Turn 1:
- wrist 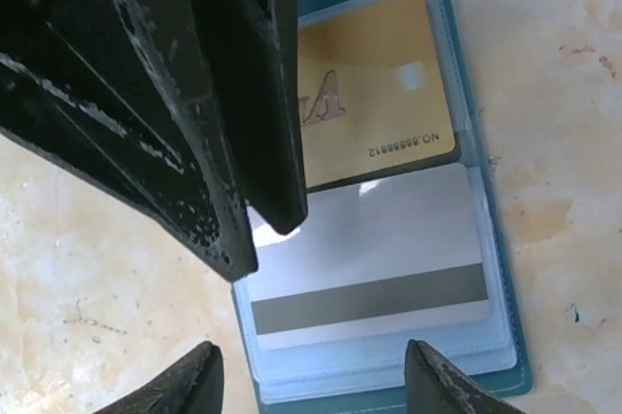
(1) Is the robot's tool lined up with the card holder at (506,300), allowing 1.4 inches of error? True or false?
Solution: false
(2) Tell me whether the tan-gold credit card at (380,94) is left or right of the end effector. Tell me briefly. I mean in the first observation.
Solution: Hmm, right.
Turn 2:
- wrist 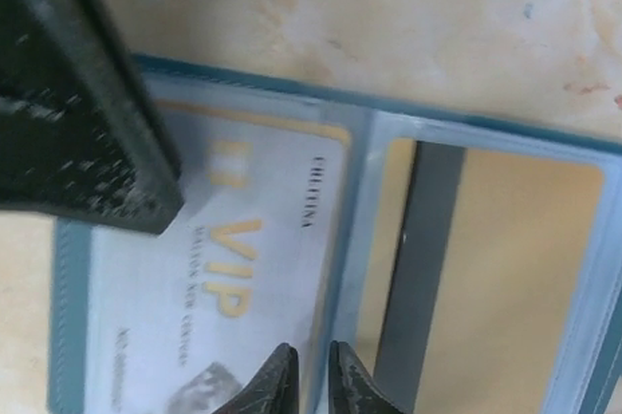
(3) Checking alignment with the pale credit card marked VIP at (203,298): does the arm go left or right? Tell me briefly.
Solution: Left, that's it.
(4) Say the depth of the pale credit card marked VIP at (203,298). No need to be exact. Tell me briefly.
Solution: Roughly 6 inches.
